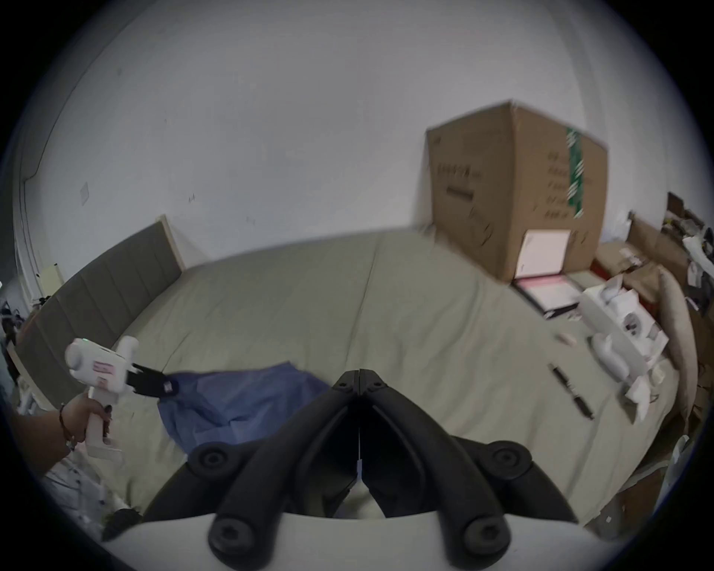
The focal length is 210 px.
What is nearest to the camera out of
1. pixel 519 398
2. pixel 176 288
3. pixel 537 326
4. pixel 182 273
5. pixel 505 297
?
pixel 519 398

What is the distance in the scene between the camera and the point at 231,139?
0.753m

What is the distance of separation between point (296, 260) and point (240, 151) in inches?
26.86

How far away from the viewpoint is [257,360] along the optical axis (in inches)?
13.96

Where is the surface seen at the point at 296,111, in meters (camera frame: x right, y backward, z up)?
(-0.268, -0.707, 0.779)

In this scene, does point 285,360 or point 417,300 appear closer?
point 285,360

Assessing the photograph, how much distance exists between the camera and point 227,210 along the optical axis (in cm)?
96.8

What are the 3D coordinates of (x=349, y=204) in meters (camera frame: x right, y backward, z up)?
(-0.035, -0.971, 0.394)

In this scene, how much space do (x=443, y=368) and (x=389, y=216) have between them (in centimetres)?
84.9

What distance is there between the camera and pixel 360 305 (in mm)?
456

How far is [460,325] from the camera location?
1.220 ft

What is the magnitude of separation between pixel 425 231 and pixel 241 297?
2.319 ft

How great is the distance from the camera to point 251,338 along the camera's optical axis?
1.327ft

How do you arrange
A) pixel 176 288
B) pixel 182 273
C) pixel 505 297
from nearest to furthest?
1. pixel 505 297
2. pixel 176 288
3. pixel 182 273

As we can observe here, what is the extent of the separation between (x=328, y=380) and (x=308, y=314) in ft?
0.569

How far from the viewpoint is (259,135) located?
0.760 meters

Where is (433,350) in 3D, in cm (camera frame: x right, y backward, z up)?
(13.0, -33.6, -11.1)

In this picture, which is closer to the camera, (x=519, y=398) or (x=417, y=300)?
(x=519, y=398)

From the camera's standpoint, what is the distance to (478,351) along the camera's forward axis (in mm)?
319

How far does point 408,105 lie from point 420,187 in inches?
15.97

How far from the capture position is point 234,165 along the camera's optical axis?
83.1 centimetres

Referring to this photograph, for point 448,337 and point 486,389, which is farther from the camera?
point 448,337

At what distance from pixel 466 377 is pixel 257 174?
3.674 ft
